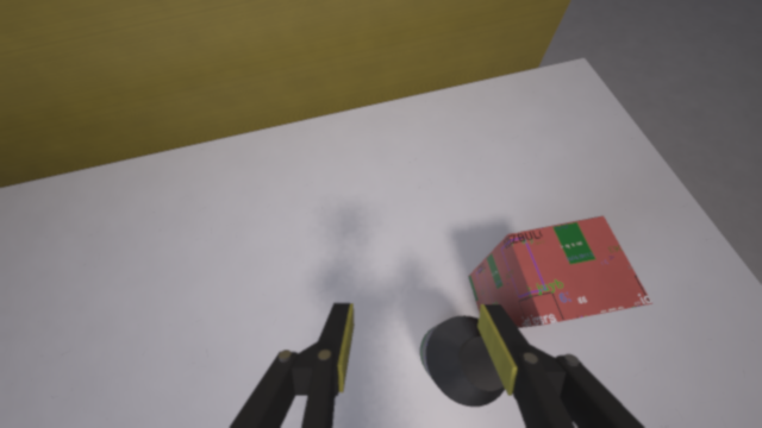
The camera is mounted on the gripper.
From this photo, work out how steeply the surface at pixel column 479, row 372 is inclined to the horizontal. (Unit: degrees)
around 0 degrees
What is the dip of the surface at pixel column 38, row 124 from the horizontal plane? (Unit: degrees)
around 90 degrees
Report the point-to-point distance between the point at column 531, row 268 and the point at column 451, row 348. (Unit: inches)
around 3.3 inches
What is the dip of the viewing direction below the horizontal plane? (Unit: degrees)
around 65 degrees
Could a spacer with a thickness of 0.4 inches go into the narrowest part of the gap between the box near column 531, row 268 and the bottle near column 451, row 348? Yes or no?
yes
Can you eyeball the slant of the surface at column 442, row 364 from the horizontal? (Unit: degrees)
around 61 degrees
